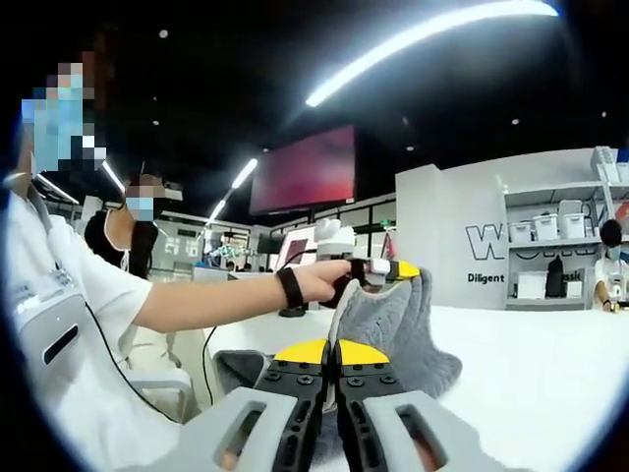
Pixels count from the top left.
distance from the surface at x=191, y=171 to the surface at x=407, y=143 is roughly 4.1 m
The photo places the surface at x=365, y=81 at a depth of 1.6 m.
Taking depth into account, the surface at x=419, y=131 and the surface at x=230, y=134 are 2.7 m apart.
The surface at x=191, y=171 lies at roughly 3.5 m from the camera.
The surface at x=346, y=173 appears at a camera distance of 0.7 m.
